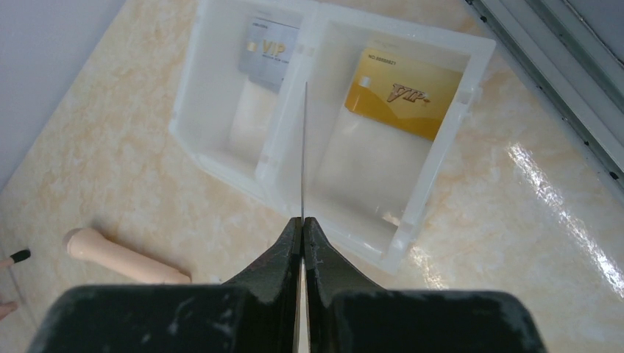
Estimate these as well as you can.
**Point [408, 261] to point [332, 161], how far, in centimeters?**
11.7

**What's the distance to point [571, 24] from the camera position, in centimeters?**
23.4

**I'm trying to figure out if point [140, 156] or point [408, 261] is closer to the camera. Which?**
point [408, 261]

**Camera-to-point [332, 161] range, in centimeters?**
31.1

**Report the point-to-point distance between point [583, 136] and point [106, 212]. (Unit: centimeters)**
59.2

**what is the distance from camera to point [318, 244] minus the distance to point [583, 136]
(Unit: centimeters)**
-12.4

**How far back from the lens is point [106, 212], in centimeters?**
49.6

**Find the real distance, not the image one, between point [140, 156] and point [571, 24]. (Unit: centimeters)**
49.4

